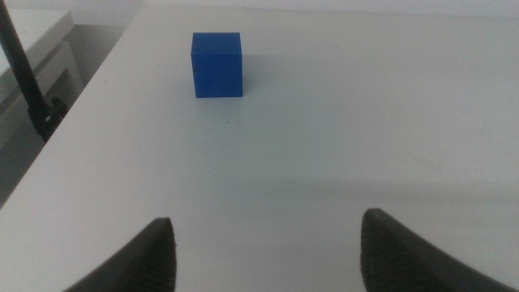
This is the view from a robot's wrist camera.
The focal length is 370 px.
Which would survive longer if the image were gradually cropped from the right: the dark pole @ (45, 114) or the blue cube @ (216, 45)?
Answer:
The dark pole.
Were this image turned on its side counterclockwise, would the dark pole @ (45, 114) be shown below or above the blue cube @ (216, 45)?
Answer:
Below.
